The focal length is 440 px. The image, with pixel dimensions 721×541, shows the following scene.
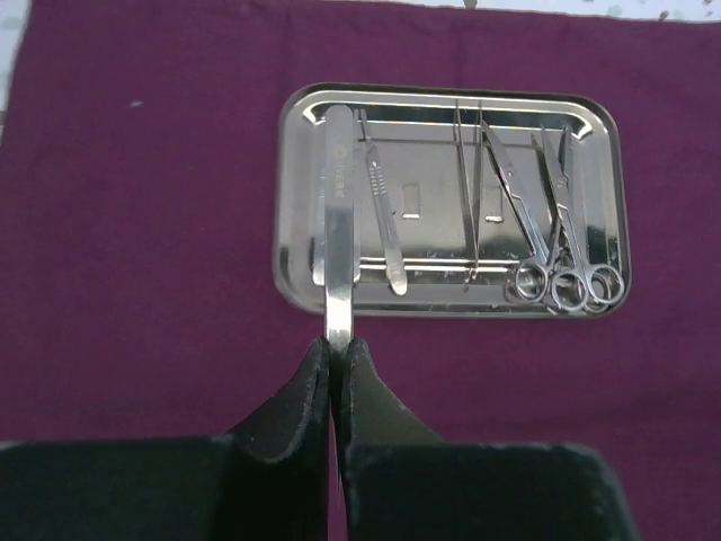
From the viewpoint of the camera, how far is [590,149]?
1.053 ft

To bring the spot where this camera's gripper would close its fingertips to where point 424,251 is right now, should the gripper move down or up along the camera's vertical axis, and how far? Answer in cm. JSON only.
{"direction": "up", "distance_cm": 4.0}

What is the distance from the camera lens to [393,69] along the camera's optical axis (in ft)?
1.068

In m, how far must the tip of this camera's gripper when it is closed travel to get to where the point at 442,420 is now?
0.161

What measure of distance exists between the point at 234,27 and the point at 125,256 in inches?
7.29

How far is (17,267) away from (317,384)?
27.7cm

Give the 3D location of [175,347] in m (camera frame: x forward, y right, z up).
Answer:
(0.277, -0.122, -0.047)

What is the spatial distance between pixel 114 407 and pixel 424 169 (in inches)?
10.04

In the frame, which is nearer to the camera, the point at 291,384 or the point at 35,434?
the point at 291,384

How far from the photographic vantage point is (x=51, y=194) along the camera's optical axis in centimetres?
28.6

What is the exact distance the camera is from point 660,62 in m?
0.342

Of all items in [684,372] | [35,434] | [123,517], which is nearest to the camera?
[123,517]

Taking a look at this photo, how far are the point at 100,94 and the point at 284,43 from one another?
0.134 meters

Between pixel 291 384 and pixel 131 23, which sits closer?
pixel 291 384

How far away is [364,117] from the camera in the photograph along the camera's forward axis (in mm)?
314

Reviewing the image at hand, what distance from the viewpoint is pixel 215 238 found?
0.291 meters

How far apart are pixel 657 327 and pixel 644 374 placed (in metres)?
0.035

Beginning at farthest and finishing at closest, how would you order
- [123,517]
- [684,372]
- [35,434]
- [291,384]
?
[684,372]
[35,434]
[291,384]
[123,517]

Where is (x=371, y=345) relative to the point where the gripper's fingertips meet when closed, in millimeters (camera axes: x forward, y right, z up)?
(139, 10, -22)

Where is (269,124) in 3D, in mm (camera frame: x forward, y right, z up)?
(310, -70, 106)

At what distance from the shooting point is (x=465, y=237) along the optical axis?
30.3cm

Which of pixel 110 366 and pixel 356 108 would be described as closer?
pixel 110 366

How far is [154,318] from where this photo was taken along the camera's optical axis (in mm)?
279

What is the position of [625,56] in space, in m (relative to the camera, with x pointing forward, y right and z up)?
(0.341, 0.203, 0.171)

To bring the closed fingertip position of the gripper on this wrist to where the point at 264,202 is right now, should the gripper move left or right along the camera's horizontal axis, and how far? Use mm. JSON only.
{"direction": "left", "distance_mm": 62}

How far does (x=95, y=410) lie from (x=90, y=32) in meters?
0.263

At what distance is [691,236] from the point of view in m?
0.319
